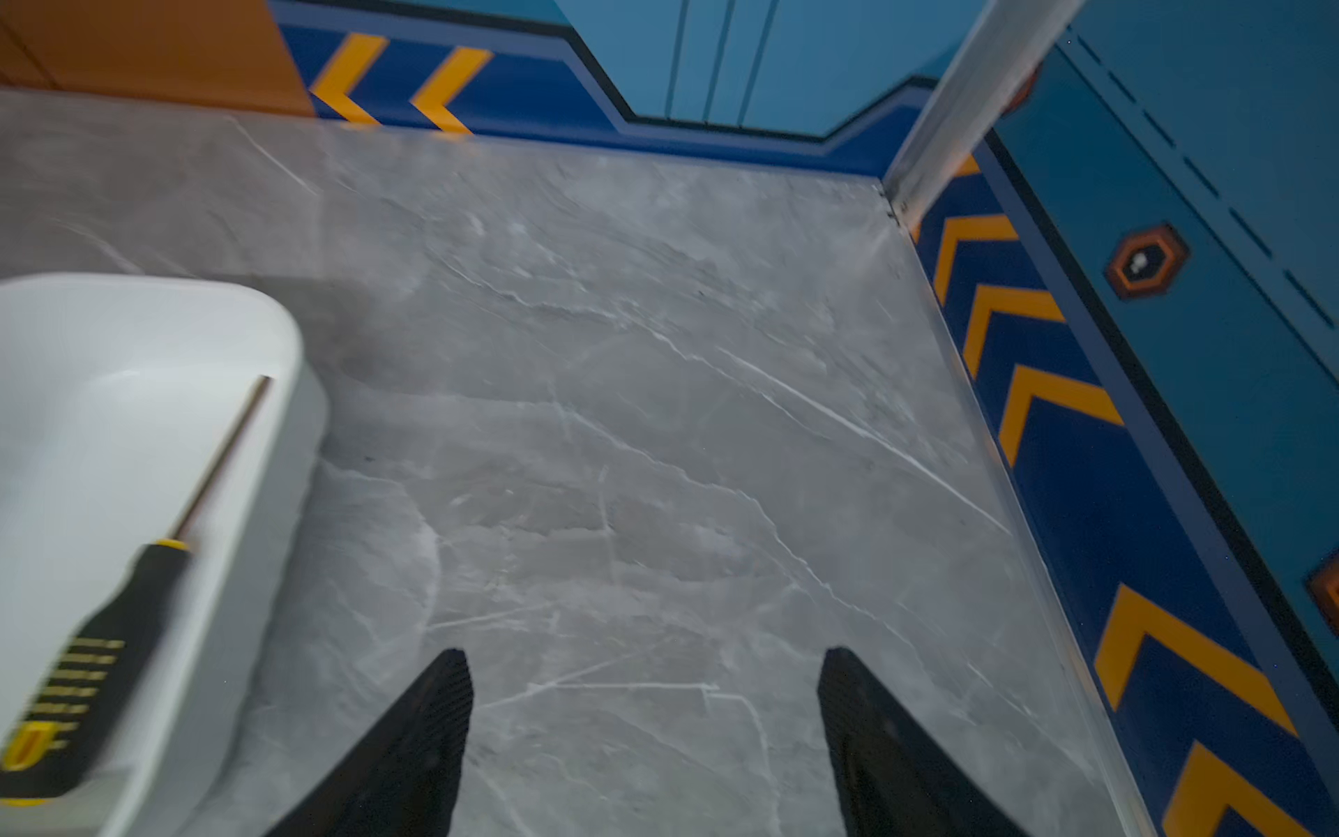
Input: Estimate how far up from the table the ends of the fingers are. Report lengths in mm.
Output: The drop is 173 millimetres.
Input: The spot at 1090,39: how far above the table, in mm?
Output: It's 148 millimetres up.
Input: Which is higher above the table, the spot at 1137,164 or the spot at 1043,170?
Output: The spot at 1137,164 is higher.
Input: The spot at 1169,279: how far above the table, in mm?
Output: It's 104 millimetres up.
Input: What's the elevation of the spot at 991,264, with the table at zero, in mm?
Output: It's 16 millimetres up.
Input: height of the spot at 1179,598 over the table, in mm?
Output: Its height is 29 millimetres.
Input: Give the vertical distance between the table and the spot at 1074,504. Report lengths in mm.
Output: It's 0 millimetres up.
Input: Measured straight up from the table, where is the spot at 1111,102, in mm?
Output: It's 135 millimetres up.
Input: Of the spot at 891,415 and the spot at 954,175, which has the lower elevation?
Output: It's the spot at 891,415.
